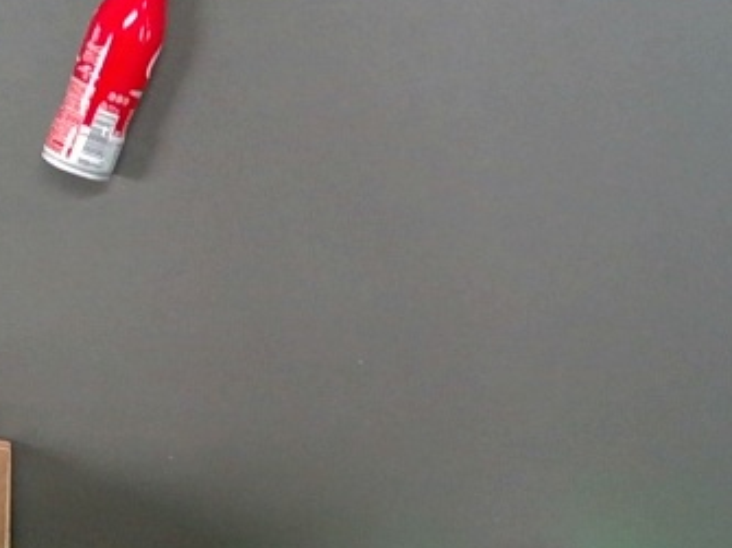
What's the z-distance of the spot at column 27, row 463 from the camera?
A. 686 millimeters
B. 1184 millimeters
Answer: A.
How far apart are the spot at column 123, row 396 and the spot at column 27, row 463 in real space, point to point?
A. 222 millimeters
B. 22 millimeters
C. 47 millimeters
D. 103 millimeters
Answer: D.
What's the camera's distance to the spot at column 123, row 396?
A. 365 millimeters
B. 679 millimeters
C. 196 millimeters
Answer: B.
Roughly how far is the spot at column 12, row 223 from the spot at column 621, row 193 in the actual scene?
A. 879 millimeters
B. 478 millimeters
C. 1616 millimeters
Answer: B.
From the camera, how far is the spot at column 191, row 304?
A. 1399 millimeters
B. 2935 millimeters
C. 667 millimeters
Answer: C.
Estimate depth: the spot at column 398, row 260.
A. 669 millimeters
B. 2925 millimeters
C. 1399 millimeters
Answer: A.
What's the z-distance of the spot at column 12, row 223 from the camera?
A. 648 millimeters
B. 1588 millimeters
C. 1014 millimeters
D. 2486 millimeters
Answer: A.
